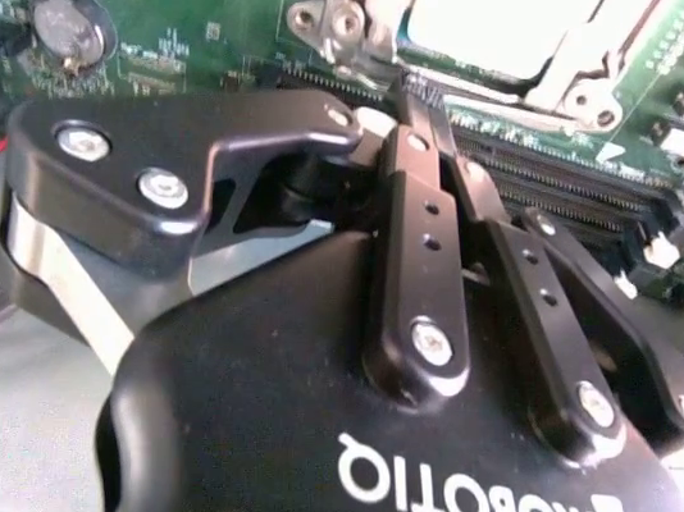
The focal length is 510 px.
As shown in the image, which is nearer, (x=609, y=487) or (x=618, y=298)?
(x=609, y=487)

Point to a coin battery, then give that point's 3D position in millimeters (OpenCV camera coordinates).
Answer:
(69, 30), at (-80, -66, 152)

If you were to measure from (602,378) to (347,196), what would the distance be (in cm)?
6.0

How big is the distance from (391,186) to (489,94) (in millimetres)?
73

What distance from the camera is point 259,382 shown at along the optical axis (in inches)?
2.18

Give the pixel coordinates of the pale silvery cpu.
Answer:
[497, 17]

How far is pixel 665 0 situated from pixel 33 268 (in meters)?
0.151

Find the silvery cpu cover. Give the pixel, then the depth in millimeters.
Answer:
(575,77), 140 millimeters

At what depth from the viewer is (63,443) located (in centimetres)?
11.6

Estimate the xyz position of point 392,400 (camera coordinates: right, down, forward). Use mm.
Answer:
(6, 17, 60)

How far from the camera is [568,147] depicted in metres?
0.161

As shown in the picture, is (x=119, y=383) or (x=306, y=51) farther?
(x=306, y=51)

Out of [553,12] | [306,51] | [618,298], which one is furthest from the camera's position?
[306,51]

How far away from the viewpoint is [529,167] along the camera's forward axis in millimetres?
166

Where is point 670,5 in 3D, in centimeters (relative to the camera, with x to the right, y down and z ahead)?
(8.4, -6.4, 12.8)

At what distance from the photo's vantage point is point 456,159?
115 mm

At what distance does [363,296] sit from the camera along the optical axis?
72 mm

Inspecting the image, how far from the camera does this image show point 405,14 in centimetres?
13.5

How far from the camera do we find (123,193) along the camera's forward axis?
6.7 cm

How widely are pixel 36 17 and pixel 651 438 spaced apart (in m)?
0.184
